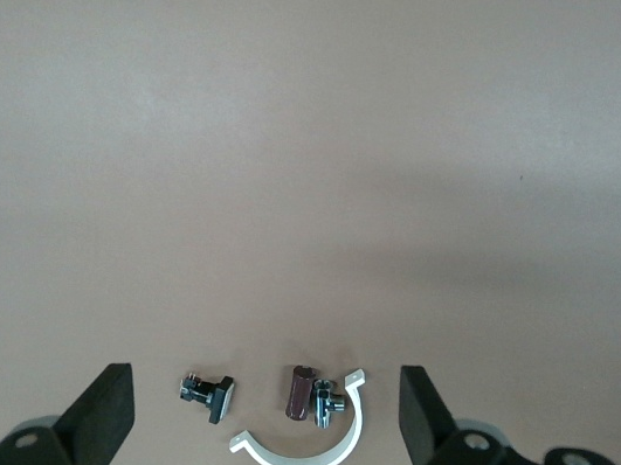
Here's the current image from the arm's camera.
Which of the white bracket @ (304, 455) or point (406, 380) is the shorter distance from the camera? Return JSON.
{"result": "point (406, 380)"}

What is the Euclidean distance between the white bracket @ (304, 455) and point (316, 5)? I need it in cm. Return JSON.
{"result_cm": 56.7}

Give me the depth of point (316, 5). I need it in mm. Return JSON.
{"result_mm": 501}

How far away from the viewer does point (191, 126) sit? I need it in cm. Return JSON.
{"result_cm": 52.6}

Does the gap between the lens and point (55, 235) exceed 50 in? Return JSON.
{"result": false}

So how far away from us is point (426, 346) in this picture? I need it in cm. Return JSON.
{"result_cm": 58.3}

